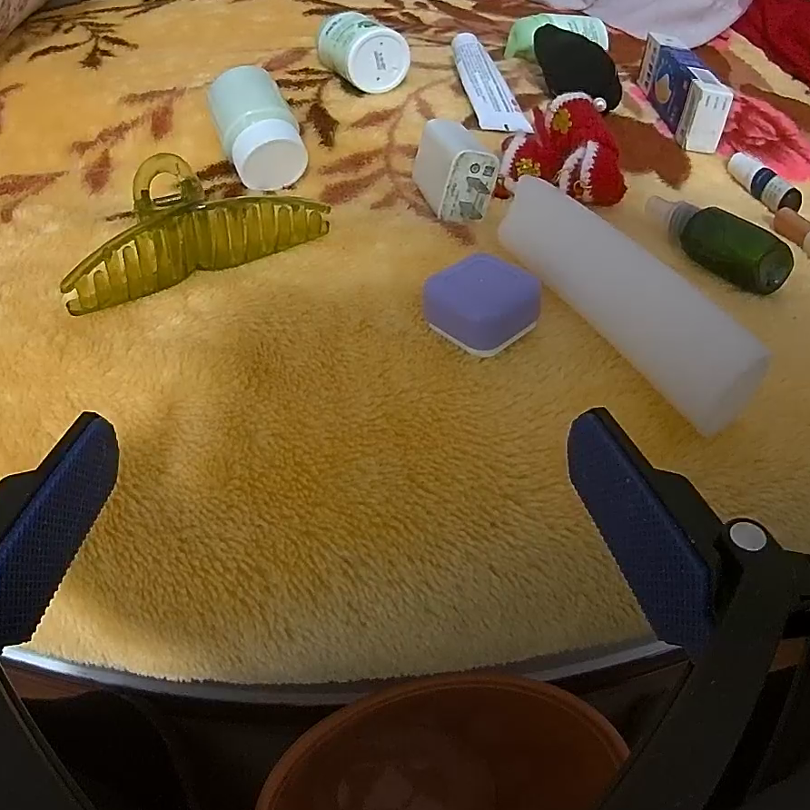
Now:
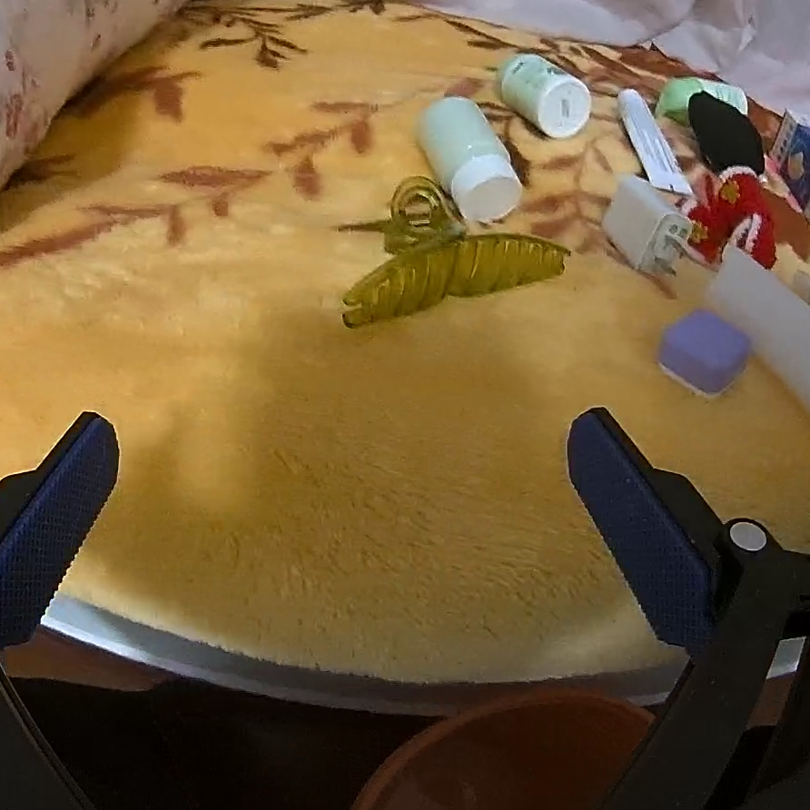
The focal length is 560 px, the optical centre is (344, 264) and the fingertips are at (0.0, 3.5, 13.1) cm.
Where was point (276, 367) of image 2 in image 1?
[2, 361]
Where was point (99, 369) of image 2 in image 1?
out of view
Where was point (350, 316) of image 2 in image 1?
[72, 304]
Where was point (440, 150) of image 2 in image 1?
[221, 122]
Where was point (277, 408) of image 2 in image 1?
out of view
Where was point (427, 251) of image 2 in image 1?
[145, 229]
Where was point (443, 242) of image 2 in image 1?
[165, 217]
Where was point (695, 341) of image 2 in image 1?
[462, 290]
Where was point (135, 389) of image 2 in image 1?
out of view
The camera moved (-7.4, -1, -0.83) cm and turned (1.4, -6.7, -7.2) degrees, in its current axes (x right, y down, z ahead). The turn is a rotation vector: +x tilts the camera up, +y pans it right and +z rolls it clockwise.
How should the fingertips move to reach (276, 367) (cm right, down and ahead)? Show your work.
Same point in image 1: (2, 361)
Lens distortion: too large to triangulate
Depth by eye ≈ 17.7 cm
Right of the camera = (x − centre x) × depth / focal length = (276 − 344) × 17.7 / 560 = -2.1 cm
Down from the camera = (y − centre y) × depth / focal length = (367 − 264) × 17.7 / 560 = 3.3 cm
Offset = (right, down, depth) − fingertips = (-2.1, 3.3, 17.7) − (0.0, 3.5, 13.1) = (-2.1, -0.2, 4.6) cm
Would the fingertips close on that exact spot? no
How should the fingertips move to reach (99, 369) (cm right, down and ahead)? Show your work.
Same point in image 1: out of view, so can't triangulate
Depth by eye ≈ 16.8 cm
Right of the camera ≈ -8.0 cm
Down from the camera ≈ 3.4 cm
Offset = (right, down, depth) − fingertips = (-8.0, 3.4, 16.8) − (0.0, 3.5, 13.1) = (-8.0, -0.1, 3.7) cm
Would the fingertips close on that exact spot? no
